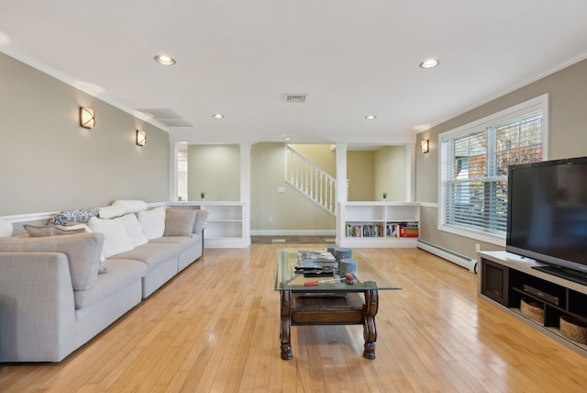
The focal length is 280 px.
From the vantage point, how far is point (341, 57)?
2.45 metres

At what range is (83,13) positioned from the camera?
6.11 feet

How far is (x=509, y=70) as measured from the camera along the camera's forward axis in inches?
107

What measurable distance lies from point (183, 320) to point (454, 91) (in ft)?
12.4

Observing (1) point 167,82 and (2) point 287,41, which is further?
(1) point 167,82

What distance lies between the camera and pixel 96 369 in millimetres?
1761

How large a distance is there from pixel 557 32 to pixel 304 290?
2.65 metres

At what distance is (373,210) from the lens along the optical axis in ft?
19.2

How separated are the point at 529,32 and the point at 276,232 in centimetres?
592

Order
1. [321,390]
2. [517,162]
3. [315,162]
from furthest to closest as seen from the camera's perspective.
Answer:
[315,162] > [517,162] > [321,390]

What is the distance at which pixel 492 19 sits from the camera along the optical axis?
191 cm

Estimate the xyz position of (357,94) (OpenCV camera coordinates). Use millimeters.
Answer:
(767, -1230, 3355)

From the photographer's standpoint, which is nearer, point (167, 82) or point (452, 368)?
point (452, 368)

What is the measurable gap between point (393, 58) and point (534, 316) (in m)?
2.48

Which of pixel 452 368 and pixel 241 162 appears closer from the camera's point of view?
pixel 452 368

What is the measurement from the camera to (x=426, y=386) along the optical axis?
1605mm

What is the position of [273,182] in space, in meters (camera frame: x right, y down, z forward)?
(-0.50, -0.36, 7.11)

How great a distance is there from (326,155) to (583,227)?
6.15 metres

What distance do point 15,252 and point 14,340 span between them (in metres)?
0.55

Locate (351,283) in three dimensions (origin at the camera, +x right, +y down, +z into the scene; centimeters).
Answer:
(42, 63, 202)

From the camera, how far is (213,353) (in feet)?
6.37

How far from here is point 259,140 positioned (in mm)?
5664

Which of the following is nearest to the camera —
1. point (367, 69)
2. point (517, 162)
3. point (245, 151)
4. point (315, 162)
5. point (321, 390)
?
point (321, 390)
